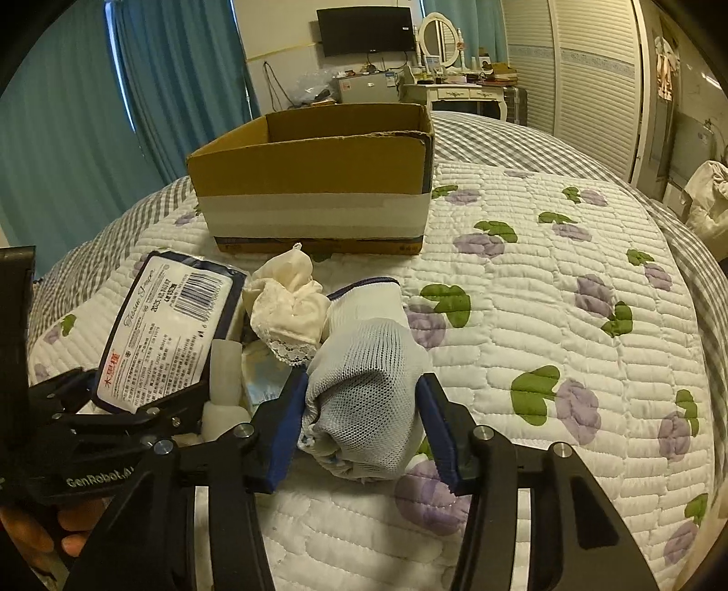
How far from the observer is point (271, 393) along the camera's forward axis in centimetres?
13.0

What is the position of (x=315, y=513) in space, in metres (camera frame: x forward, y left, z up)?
(0.103, 0.022, -0.097)

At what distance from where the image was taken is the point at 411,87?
1.580 m

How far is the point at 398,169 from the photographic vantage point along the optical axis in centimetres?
18.6

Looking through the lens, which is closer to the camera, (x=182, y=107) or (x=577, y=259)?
(x=577, y=259)

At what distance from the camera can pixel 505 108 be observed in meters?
1.633

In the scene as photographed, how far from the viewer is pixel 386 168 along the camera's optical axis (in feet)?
0.609

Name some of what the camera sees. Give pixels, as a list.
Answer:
- crumpled cream lace-trimmed cloth (291,309)
- white taped band (318,216)

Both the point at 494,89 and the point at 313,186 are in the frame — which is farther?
the point at 494,89

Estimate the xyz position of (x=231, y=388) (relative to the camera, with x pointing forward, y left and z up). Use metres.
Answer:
(0.124, 0.065, -0.041)

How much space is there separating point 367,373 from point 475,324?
4.44 inches

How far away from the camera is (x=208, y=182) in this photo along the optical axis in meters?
0.204

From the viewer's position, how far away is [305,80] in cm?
145.2

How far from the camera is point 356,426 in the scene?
0.301 feet

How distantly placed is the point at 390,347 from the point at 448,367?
2.92 inches

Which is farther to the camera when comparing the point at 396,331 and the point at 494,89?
the point at 494,89

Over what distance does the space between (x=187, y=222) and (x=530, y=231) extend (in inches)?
17.42

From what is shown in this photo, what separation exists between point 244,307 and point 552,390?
190 mm
